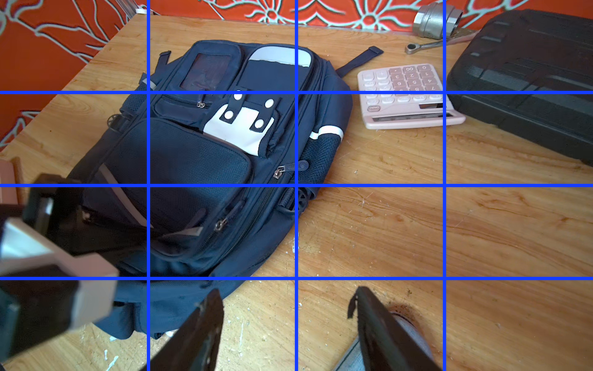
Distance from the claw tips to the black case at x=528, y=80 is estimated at 33.9cm.
